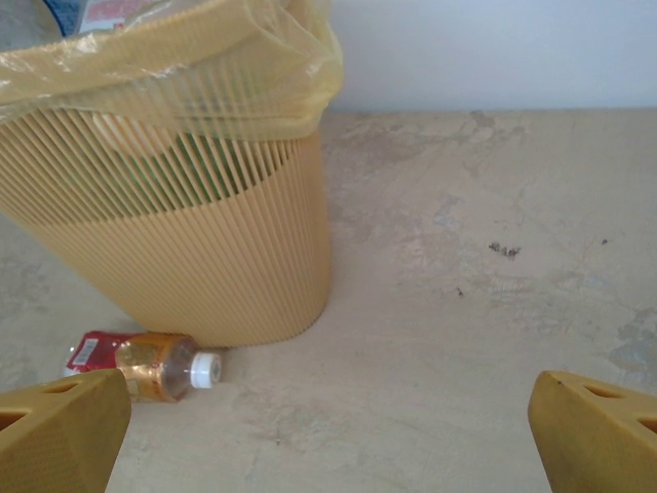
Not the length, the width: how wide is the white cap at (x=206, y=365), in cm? 2.7 centimeters
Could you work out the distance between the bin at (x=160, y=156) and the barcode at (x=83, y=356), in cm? 22.8 centimeters
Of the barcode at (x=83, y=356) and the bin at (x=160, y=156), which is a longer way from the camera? The barcode
